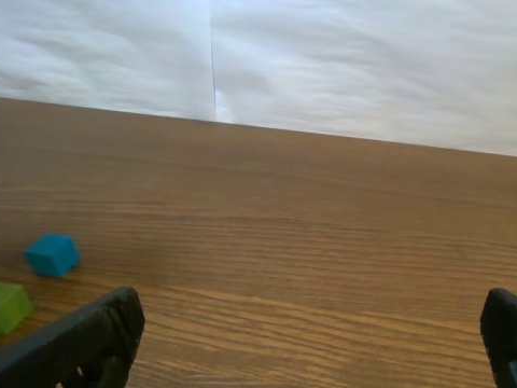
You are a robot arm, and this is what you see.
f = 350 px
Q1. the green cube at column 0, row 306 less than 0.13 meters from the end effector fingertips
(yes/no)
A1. no

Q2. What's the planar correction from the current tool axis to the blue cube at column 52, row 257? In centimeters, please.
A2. To center the blue cube at column 52, row 257 on the tool axis, the gripper moves 22.9 centimeters left and 11.6 centimeters down.

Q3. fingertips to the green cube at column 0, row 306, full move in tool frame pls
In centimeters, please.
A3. Measured from the fingertips in the gripper's own frame, the green cube at column 0, row 306 lies 22.8 centimeters left, 11.7 centimeters down and 10.9 centimeters forward.

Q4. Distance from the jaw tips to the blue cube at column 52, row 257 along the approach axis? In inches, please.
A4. Moving straight along its axis, the tool tip reaches the level of the blue cube at column 52, row 257 after 6.6 inches.

